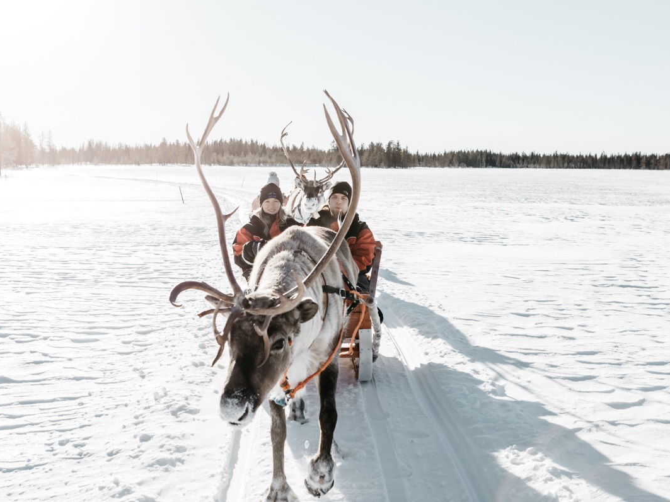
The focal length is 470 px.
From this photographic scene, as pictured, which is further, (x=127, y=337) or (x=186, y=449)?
(x=127, y=337)

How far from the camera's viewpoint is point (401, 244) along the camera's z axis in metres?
14.8

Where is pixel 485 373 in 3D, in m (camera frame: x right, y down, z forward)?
(1.71, 1.40, 5.38)

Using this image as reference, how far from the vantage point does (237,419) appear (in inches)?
94.4

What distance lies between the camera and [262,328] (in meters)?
2.61

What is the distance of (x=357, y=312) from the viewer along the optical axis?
489cm

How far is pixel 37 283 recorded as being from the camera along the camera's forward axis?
361 inches

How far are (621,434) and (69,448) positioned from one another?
467cm

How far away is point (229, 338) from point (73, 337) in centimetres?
480

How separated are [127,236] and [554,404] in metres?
14.6

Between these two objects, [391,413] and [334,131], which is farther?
[391,413]

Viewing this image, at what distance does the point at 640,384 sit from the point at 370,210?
1860 centimetres

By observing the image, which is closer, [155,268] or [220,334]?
[220,334]

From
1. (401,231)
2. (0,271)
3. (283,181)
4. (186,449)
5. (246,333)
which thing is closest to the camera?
(246,333)

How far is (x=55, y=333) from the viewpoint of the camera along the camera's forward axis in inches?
253

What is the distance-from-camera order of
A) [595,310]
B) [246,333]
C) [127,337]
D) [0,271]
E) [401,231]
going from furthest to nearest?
[401,231] → [0,271] → [595,310] → [127,337] → [246,333]

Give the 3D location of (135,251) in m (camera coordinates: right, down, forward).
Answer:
(-5.63, 0.02, 13.03)

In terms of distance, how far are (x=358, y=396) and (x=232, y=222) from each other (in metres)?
13.8

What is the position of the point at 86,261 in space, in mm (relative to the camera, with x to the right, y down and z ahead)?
(-6251, 253, 11550)

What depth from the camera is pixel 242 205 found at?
23908 mm

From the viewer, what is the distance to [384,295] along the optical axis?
28.3ft

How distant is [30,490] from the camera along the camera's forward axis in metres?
3.23

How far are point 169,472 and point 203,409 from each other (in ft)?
3.20
